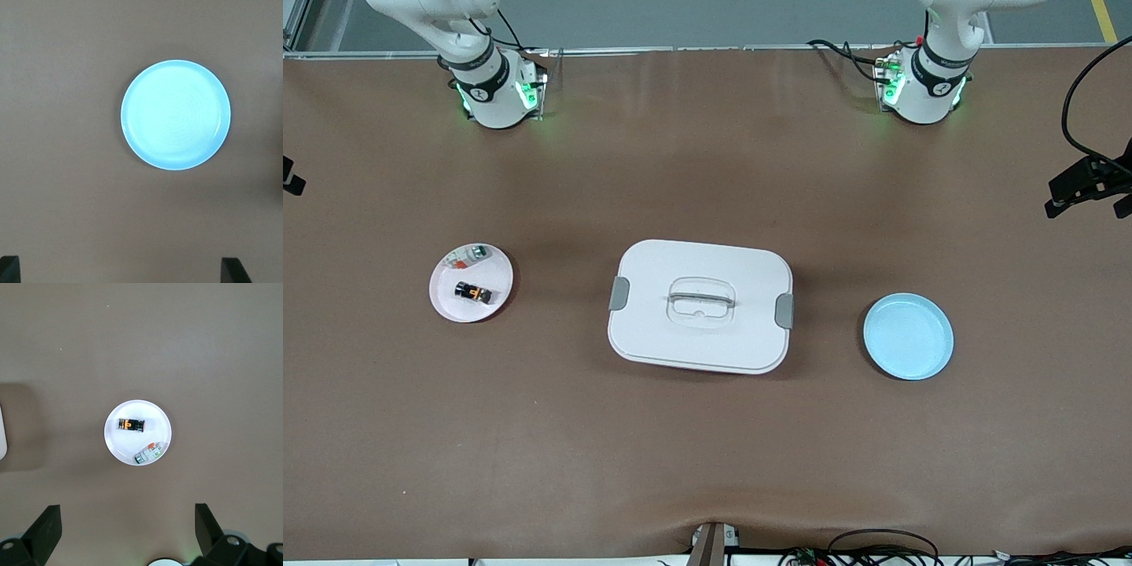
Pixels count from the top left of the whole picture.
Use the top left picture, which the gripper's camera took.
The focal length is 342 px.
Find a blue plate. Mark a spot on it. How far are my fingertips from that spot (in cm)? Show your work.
Where the fingertips would meet: pixel (120, 276), depth: about 16.4 cm
Blue plate: pixel (175, 127), depth: about 59.3 cm
Forward = object depth - fingertip depth = 59.3 - 16.4 = 42.9 cm
Right of the fingertips: about 6.9 cm
Down from the fingertips: about -9.7 cm
Total distance = sqrt(forward^2 + right^2 + down^2) = sqrt(42.9^2 + 6.9^2 + (-9.7)^2) = 44.5 cm
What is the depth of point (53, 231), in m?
0.615
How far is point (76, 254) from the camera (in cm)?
62.2
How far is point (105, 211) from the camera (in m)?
0.613
